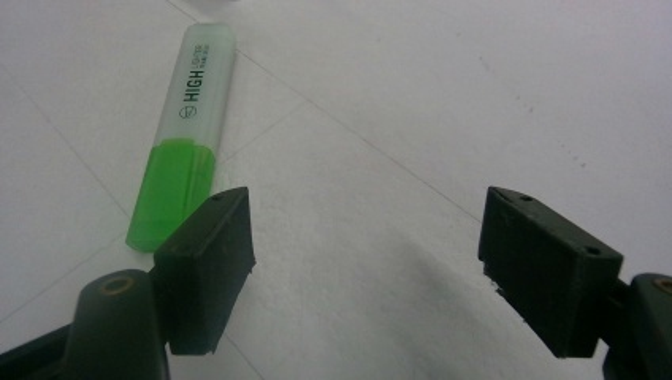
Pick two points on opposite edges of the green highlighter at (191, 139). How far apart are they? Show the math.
True size ≈ 2.4 cm
Endpoints: (158, 130), (216, 147)
Size in pixels = √((216 - 158)² + (147 - 130)²) = 60 px
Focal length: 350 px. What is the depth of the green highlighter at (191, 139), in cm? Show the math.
Depth = focal length · true size / size in pixels = 350 · 2.4 / 60 = 14.0 cm
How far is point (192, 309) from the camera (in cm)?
6.7
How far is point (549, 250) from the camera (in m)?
0.071
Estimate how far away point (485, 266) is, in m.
0.096
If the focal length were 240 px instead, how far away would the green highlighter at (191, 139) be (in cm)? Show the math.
Depth = focal length · true size / size in pixels = 240 · 2.4 / 60 = 9.6 cm
